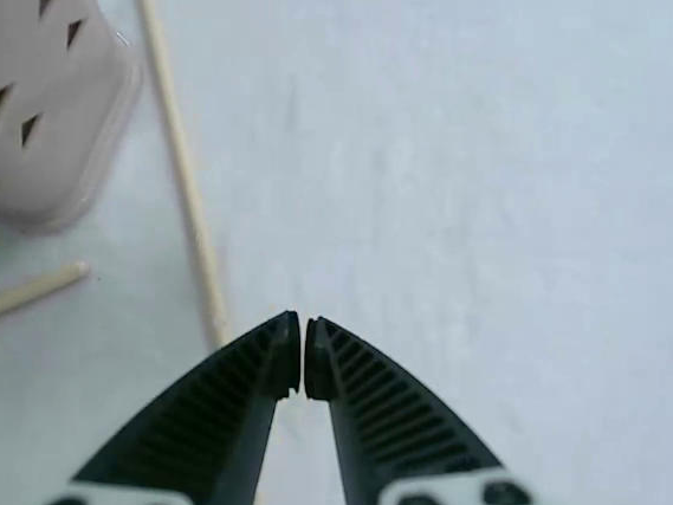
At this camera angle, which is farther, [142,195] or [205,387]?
[142,195]

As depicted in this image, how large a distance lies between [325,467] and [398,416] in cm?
9.0

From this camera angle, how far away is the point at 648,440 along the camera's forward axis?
7.45 inches

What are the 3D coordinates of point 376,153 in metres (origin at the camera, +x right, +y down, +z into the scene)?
(0.015, -0.036, 0.195)

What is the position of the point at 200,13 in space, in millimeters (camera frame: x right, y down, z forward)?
(-49, -86, 196)

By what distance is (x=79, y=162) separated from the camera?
170 millimetres

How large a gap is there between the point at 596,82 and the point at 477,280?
0.305 feet

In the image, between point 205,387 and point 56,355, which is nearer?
point 205,387

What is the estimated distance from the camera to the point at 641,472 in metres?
0.187

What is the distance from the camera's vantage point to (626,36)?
0.702ft

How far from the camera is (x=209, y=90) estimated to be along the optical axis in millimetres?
191

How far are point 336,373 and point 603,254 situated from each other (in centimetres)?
13.4

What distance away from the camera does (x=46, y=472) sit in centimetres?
16.6

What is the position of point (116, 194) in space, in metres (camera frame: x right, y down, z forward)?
(-0.075, -0.020, 0.182)

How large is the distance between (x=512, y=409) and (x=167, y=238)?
133 mm

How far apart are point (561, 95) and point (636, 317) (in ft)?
0.289

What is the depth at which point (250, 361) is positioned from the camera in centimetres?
11.5

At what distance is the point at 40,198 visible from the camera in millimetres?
160

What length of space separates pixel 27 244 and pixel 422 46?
0.156 m

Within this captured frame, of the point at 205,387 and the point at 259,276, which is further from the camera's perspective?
the point at 259,276

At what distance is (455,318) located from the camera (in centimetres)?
18.8
